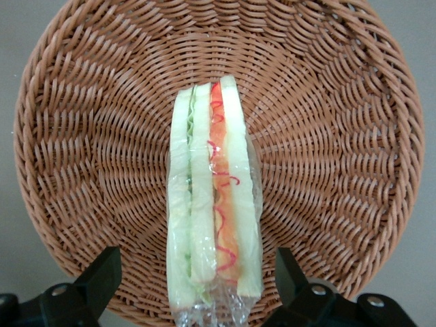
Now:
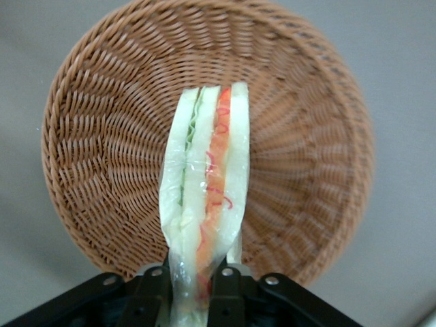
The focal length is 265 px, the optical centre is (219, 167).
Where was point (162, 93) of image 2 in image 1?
[160, 80]
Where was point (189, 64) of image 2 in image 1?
[191, 44]
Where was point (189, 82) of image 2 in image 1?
[192, 65]
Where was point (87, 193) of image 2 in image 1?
[74, 204]
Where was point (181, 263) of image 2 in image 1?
moved
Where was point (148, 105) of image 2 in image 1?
[144, 95]
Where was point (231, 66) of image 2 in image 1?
[241, 44]
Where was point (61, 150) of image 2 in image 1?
[40, 153]
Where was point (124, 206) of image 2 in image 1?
[119, 219]
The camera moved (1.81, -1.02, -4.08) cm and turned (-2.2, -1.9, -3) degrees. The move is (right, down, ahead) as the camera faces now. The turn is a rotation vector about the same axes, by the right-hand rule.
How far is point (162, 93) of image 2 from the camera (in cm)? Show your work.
Match in image 1: (160, 80)
Lens distortion: small
With the camera's turn undone = (160, 80) rotated by (2.2, 1.9, 3) degrees = (173, 66)
Disparity in y = 66 - 93 = -27 px
Pixels from centre = 66 - 167 = -101 px
Depth = (focal length * move down - pixels from centre * move ahead) / disparity = (265 * (-1.02) - (-101) * (-4.08)) / (-27) = (-270.3 - 412.08) / (-27) = -682.38 / (-27) = 25.3 cm
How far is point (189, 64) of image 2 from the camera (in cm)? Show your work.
Match in image 1: (191, 44)
Lens distortion: small
With the camera's turn undone = (191, 44) rotated by (2.2, 1.9, 3) degrees = (206, 31)
Disparity in y = 31 - 64 = -33 px
Pixels from centre = 31 - 167 = -136 px
Depth = (focal length * move down - pixels from centre * move ahead) / disparity = (265 * (-1.02) - (-136) * (-4.08)) / (-33) = (-270.3 - 554.88) / (-33) = -825.18 / (-33) = 25.0 cm
